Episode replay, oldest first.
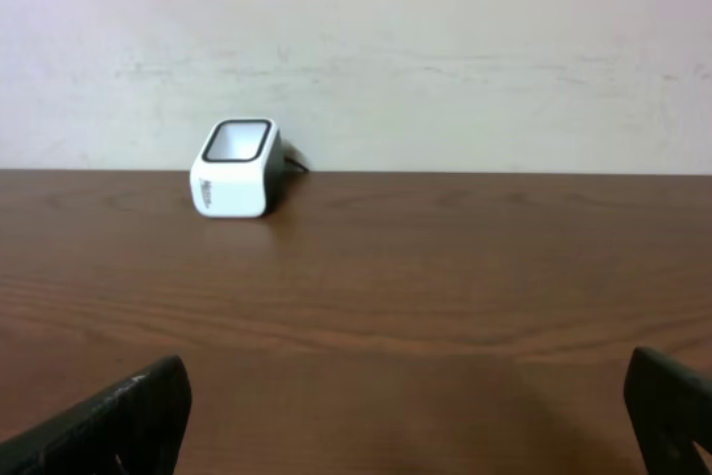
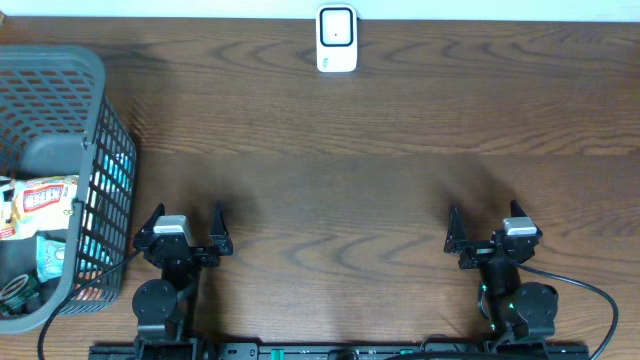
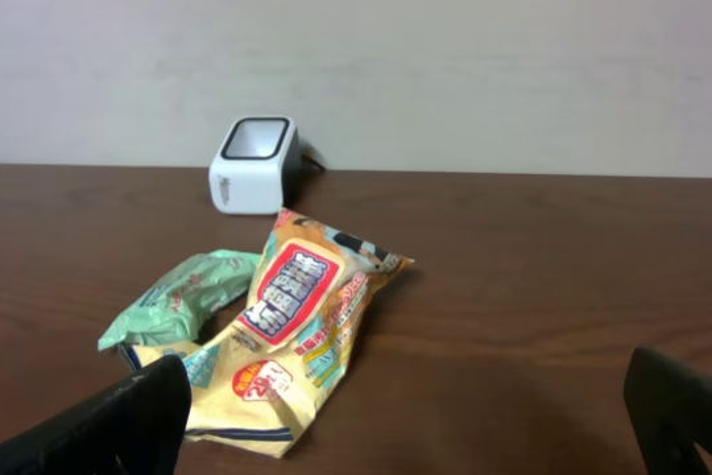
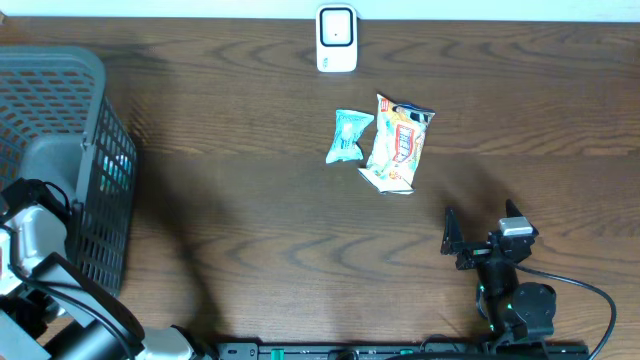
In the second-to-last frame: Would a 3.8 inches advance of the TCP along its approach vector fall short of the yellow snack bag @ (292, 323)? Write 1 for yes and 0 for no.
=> 1
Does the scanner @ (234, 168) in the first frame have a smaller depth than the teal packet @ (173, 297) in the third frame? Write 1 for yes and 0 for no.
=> 0
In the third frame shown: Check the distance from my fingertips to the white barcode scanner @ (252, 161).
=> 17.0 inches
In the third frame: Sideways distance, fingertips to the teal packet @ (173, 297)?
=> Left: 6.7 inches
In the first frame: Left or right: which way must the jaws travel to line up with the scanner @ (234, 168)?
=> Left
